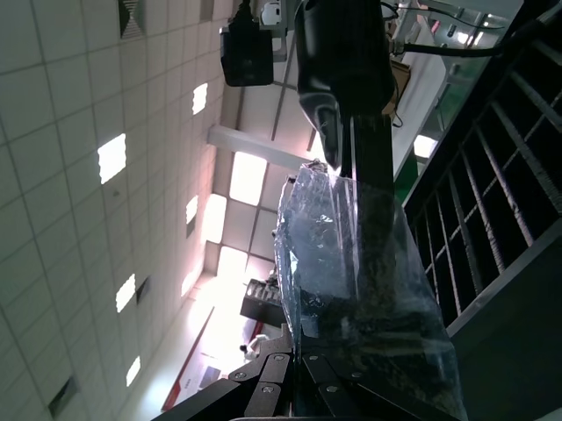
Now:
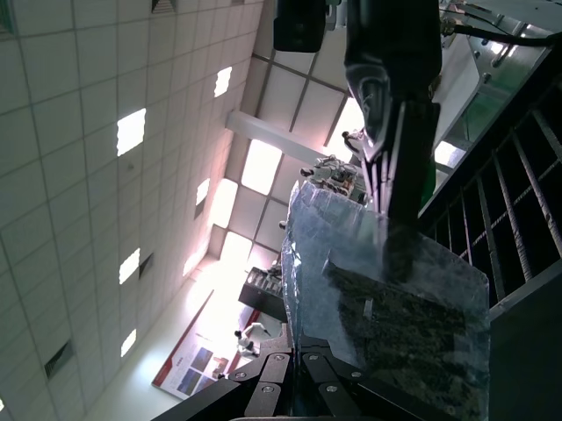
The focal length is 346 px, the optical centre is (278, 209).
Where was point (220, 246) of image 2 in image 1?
[216, 262]
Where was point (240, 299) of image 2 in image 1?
[241, 313]
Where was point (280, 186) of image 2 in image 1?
[269, 195]
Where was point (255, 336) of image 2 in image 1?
[260, 348]
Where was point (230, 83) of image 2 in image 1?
[207, 99]
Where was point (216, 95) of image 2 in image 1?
[194, 112]
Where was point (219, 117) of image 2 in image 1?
[201, 134]
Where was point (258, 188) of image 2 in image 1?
[247, 199]
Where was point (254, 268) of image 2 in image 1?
[252, 280]
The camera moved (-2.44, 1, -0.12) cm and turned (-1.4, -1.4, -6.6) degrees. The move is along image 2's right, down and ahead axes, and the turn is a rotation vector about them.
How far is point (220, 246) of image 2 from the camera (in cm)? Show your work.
Match in image 1: (216, 262)
Lens distortion: small
Without the rotation = (216, 262) rotated by (1.4, 1.4, 6.6) degrees = (220, 246)
Shift in x = 220 - 220 = 0 px, too small to triangulate
Estimated depth ~ 1044.6 cm
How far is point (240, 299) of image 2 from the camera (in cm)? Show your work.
Match in image 1: (241, 313)
Lens distortion: small
Without the rotation = (241, 313) rotated by (1.4, 1.4, 6.6) degrees = (239, 299)
Shift in x = 239 - 240 = -1 px, too small to triangulate
Estimated depth ~ 961.6 cm
